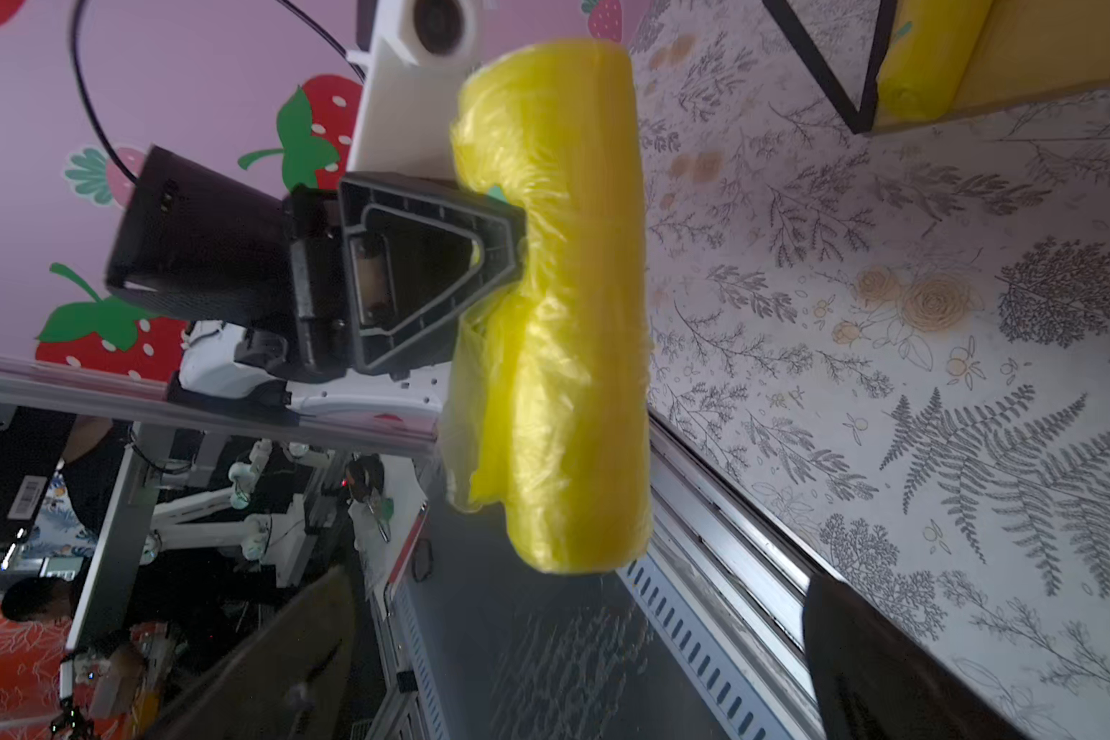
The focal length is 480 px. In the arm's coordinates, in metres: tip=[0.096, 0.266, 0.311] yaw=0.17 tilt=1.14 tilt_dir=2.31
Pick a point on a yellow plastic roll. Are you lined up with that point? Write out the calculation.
Yellow plastic roll: at (544, 422)
Where the gripper would land if lowered vertically: (979, 588)
Gap right in the picture ~ -0.018 m
Gap up in the picture ~ 0.041 m
Picture right, in the arm's axes = (cos(yaw), sin(yaw)) = (cos(0.17), sin(0.17)) = (0.986, 0.169)
Picture up, in the arm's axes = (-sin(yaw), cos(yaw)) = (-0.169, 0.986)
Move = gap right * picture right + gap up * picture up = -0.018 * (0.986, 0.169) + 0.041 * (-0.169, 0.986) = (-0.025, 0.037) m
New position = tip + move = (0.096, 0.266) + (-0.025, 0.037) = (0.071, 0.303) m
Distance to move = sqrt((-0.025)**2 + 0.037**2) = 0.045 m
Lined up (within 0.02 m)? 0.045 >= 0.02, so no
